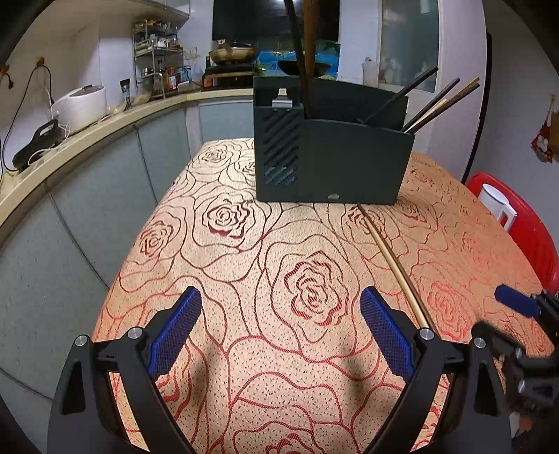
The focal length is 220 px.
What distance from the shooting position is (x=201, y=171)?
1.194 ft

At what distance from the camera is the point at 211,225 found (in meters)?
0.249

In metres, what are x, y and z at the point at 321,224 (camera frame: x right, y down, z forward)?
(0.051, -0.009, 0.254)

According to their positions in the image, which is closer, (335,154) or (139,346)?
(139,346)

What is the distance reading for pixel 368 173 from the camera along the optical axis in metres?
0.259

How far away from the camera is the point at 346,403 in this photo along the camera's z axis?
0.355 feet

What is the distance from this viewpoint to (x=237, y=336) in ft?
0.488

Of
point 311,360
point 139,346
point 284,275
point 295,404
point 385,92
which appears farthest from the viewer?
point 385,92

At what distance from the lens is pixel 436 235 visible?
0.244 metres

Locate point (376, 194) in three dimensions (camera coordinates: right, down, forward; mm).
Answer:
(139, -53, 281)

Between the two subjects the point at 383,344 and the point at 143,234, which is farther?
the point at 143,234

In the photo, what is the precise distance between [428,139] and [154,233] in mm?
1076

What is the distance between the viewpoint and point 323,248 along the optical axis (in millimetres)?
224

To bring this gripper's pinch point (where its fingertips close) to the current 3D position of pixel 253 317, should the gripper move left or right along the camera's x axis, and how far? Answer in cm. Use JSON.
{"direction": "left", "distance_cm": 2.1}

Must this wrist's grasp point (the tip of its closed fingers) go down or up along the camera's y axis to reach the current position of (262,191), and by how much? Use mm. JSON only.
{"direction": "up", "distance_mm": 87}

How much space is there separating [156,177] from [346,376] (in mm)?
943

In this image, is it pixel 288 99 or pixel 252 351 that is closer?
pixel 252 351

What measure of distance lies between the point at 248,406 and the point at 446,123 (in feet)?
3.735

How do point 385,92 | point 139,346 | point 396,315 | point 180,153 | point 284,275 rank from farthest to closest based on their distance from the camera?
point 180,153, point 385,92, point 284,275, point 396,315, point 139,346

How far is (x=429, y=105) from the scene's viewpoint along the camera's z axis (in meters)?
0.200

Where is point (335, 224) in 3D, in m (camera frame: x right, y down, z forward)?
(0.068, -0.009, 0.254)

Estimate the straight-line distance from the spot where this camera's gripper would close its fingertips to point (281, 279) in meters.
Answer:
0.063

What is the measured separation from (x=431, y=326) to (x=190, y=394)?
20.7 centimetres

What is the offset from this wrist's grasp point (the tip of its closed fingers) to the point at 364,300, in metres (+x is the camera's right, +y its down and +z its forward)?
(0.048, 0.004, -0.021)

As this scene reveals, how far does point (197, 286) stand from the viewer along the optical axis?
0.183m

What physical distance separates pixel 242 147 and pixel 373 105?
0.307 meters

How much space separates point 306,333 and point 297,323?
0.010m
